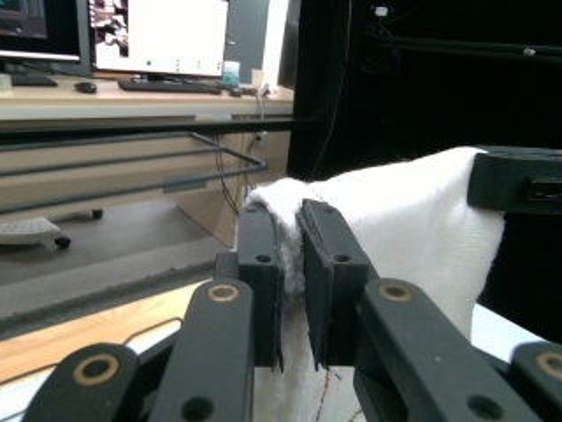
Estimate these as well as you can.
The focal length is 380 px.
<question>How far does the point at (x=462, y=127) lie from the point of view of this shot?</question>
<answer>134.6 centimeters, roughly.</answer>
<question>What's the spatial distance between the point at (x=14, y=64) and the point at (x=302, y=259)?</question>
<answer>Around 176.0 centimeters, point to point.</answer>
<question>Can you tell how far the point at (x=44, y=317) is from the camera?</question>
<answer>Somewhere near 128.5 centimeters.</answer>
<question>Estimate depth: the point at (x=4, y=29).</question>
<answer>The camera is 130.3 centimeters from the point at (x=4, y=29).</answer>
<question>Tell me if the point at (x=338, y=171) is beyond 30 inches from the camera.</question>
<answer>yes</answer>
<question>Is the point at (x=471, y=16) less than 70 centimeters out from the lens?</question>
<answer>no</answer>
